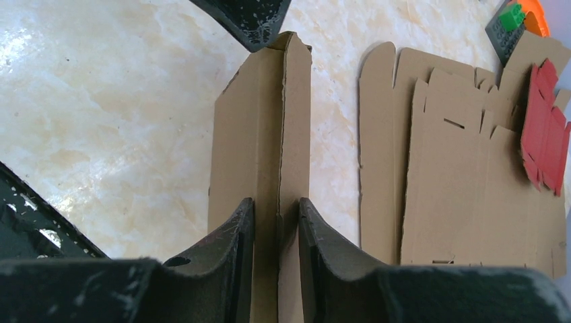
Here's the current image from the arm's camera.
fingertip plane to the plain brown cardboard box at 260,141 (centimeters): 2
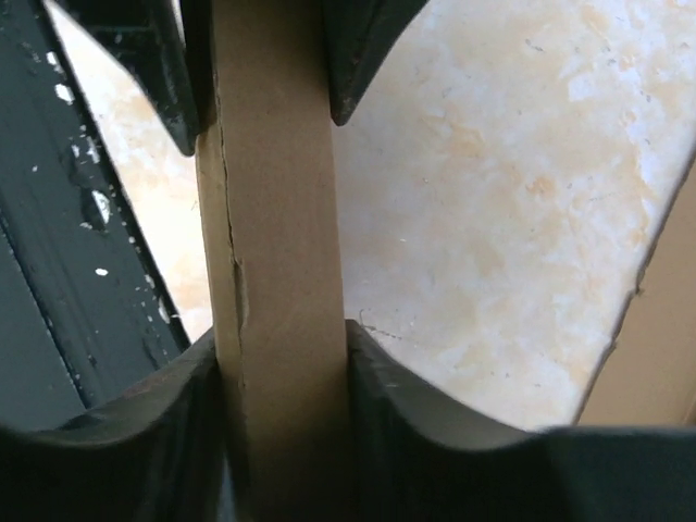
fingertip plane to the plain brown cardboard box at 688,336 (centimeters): 5
